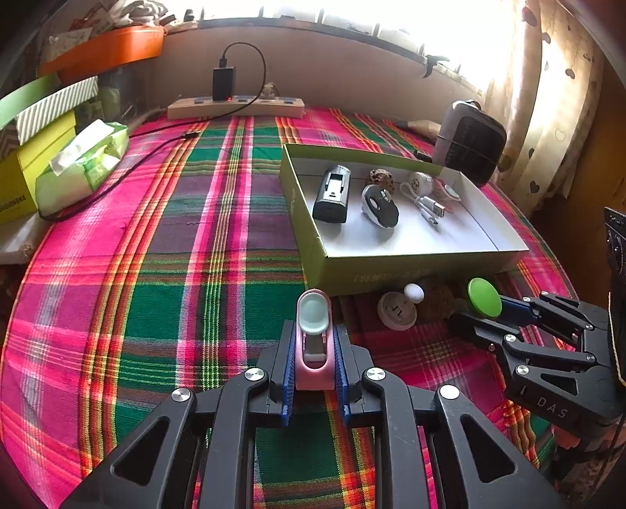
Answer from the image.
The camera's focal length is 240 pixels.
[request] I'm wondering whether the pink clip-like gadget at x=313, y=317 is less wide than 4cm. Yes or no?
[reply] yes
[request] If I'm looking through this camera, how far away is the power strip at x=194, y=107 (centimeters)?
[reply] 32.0
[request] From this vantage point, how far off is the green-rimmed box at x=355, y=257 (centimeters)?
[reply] 12.0
